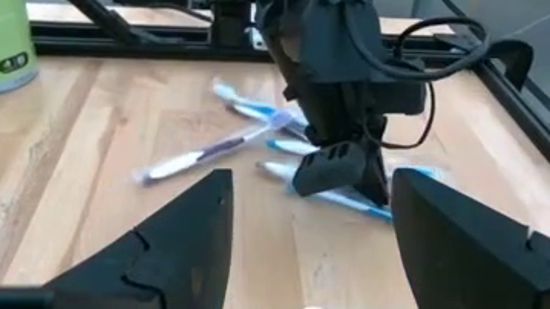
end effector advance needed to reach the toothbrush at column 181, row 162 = 35.6 cm
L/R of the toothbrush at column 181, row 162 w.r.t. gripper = left
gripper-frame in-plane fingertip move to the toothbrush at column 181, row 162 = 9.6 cm left; 18.0 cm down
